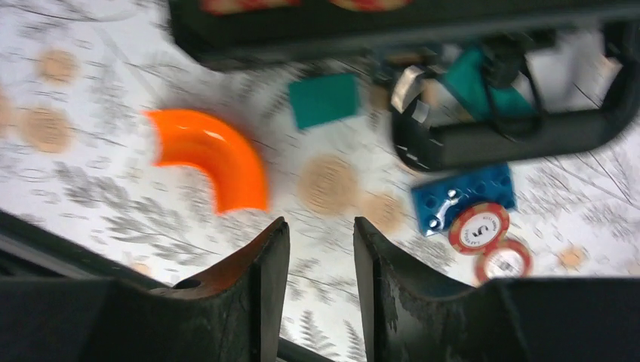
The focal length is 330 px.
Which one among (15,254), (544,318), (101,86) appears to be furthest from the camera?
(15,254)

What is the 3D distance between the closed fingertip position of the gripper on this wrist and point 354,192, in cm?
6.9

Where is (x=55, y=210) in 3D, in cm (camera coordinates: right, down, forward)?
(-17.3, 1.6, 20.8)

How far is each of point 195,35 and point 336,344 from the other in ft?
0.71

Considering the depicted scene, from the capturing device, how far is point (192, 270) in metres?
0.22

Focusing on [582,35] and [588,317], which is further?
[582,35]

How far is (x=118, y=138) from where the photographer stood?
0.20 metres

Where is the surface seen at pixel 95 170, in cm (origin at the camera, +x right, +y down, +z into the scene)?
(-14.3, -0.9, 20.3)

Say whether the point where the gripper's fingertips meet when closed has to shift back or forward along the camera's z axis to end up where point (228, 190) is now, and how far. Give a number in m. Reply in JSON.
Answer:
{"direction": "forward", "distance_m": 0.046}

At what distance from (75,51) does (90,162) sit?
0.214ft

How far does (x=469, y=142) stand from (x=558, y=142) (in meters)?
0.05

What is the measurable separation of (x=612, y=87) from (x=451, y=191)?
3.86 inches

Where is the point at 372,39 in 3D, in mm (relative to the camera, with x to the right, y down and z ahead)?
(21, -63, 141)

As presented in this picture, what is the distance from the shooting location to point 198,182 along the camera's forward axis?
0.21 metres

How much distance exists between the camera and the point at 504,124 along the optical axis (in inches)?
6.69

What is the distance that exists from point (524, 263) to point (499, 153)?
10.6 cm

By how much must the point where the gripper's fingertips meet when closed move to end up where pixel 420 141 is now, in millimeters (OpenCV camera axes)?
(51, -41, 18)

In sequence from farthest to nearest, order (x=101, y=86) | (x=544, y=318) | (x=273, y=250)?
(x=101, y=86)
(x=273, y=250)
(x=544, y=318)

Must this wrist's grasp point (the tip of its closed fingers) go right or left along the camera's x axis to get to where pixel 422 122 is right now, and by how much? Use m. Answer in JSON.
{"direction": "right", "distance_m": 0.051}

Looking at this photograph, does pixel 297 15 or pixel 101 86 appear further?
pixel 101 86

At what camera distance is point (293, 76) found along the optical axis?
19.5 centimetres

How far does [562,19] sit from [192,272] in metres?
0.25

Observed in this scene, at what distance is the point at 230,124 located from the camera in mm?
200

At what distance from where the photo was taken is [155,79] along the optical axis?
0.633ft

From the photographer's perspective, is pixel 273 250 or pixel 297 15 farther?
pixel 297 15

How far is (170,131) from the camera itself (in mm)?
185

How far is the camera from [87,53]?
188 mm
